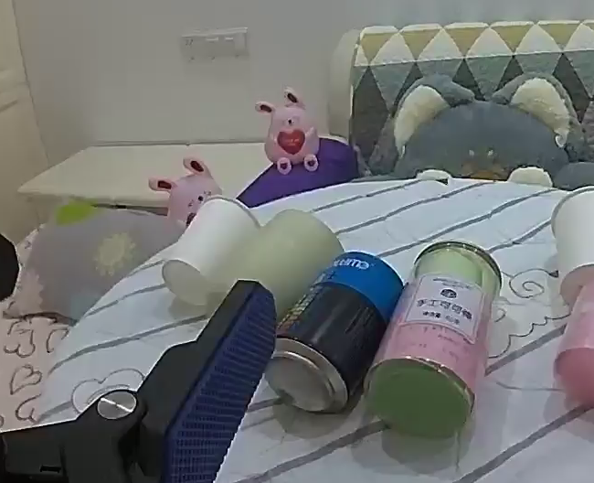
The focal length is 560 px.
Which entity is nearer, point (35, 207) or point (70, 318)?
point (70, 318)

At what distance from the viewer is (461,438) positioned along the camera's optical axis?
310mm

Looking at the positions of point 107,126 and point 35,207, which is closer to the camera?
point 35,207

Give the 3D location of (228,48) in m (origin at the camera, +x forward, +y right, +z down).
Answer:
(1.540, -0.210, -0.531)

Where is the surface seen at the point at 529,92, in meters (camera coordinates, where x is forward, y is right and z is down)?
(0.996, 0.445, -0.285)

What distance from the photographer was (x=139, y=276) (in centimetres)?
55.4

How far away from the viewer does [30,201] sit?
169.0 cm

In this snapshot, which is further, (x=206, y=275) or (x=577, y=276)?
(x=206, y=275)

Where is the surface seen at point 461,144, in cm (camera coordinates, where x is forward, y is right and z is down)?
(101.8, 30.7, -18.0)

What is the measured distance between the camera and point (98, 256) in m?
1.27

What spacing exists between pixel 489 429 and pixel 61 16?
1937mm

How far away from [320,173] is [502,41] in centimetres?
49.6

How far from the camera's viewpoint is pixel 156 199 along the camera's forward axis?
4.661 feet

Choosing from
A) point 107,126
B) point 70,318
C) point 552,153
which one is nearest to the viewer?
point 552,153

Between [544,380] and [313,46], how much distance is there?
1257 millimetres

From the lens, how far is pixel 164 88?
171.0 cm

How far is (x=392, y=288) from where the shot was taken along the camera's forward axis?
394 mm

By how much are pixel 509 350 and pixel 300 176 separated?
0.77 meters

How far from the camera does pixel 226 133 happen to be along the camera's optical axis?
169.5cm

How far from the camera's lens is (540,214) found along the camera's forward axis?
0.52m

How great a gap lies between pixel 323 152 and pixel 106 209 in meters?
0.64

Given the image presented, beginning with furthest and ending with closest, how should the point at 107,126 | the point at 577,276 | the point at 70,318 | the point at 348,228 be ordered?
the point at 107,126 > the point at 70,318 > the point at 348,228 > the point at 577,276

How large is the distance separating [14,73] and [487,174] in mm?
1796
